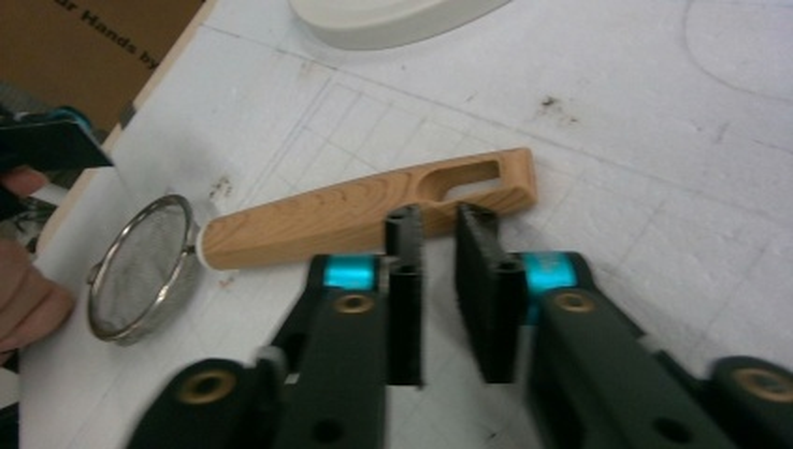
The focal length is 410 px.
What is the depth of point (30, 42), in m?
1.232
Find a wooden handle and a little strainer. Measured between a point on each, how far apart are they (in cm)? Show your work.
Wooden handle: at (326, 219), depth ≈ 12.3 cm
Little strainer: at (141, 279), depth ≈ 20.4 cm
Offset in the image plane ≈ 11.2 cm
Depth offset = 20.4 - 12.3 = 8.1 cm
Distance = √(offset in the image plane² + depth offset²) = √(11.2² + 8.1²) = 13.8 cm
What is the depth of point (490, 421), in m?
0.092
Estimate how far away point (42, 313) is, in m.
0.218
